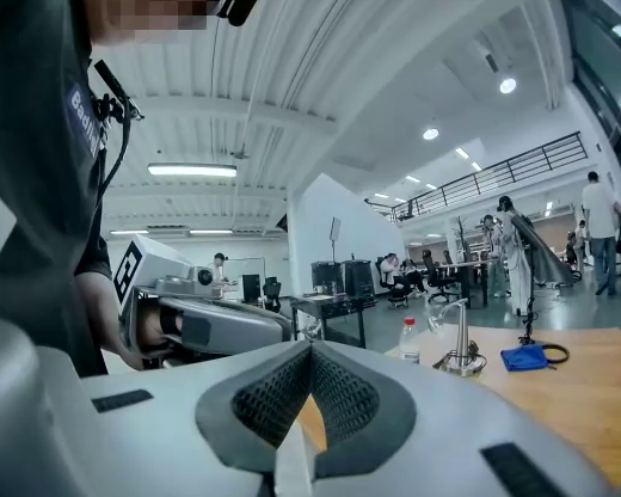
Of the two, the spot at pixel (315, 200) and the spot at pixel (234, 109), the farther is the spot at pixel (315, 200).
Looking through the camera, the spot at pixel (323, 98) is about 1.59 meters away.
Depth comparison of the spot at pixel (262, 417) and the spot at pixel (337, 271): the farther is the spot at pixel (337, 271).
Out of the spot at pixel (217, 180) and the spot at pixel (438, 333), closest to the camera is the spot at pixel (438, 333).
A straight line from the spot at pixel (217, 180) to the spot at pixel (438, 333) would be 3.75 meters long.
